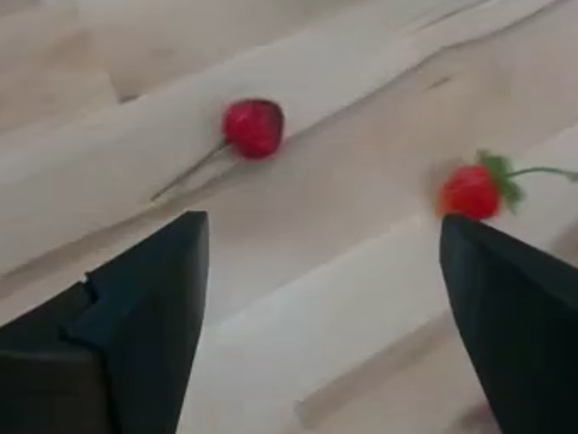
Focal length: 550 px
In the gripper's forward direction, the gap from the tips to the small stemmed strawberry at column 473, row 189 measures 10 cm.
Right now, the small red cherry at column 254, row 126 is 9 cm from the gripper tips.
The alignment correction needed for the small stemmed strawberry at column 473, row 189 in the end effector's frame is 7 cm to the right and 4 cm down.
